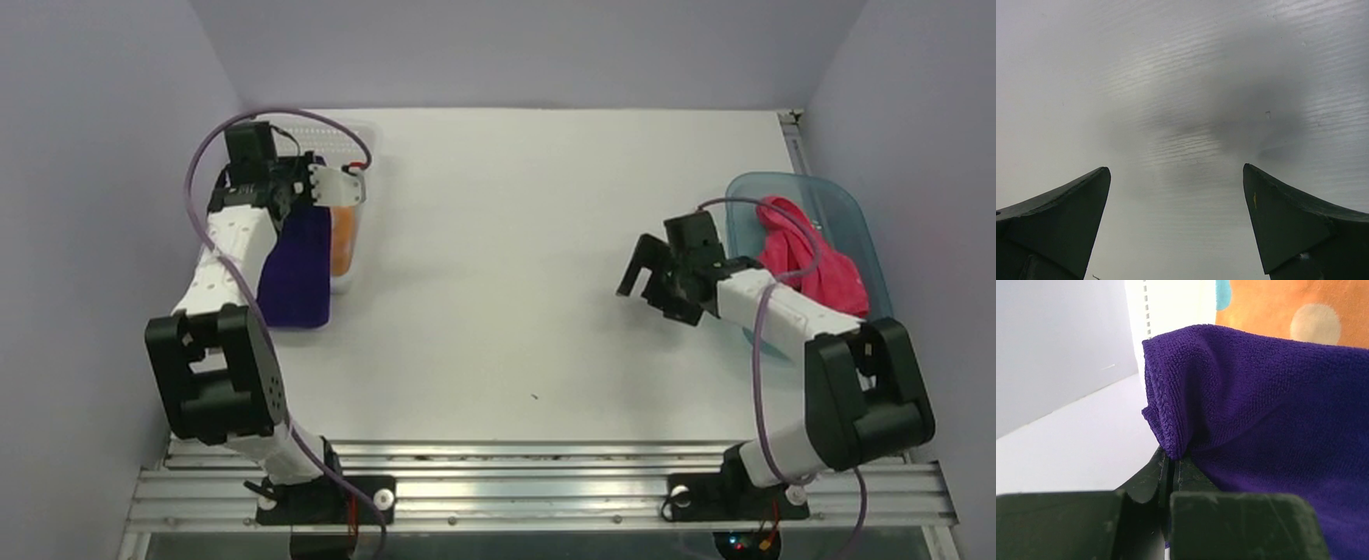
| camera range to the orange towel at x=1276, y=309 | 8.5in |
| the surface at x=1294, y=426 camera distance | 5.1in |
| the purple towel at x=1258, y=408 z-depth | 5.0in |
